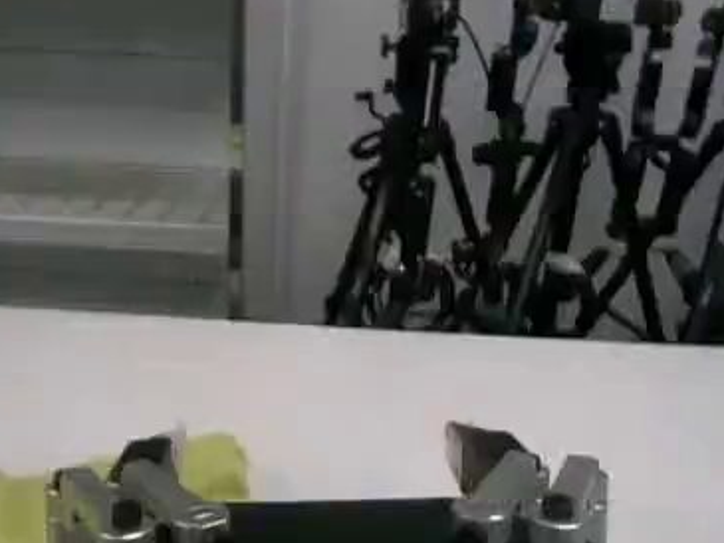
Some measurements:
Question: distance from camera to the point at [70, 139]?
Answer: Approx. 1.25 m.

Question: distance from camera to the point at [298, 125]?
Answer: Approx. 1.38 m.

Question: distance from camera to the point at [298, 282]?
Answer: Approx. 1.47 m.

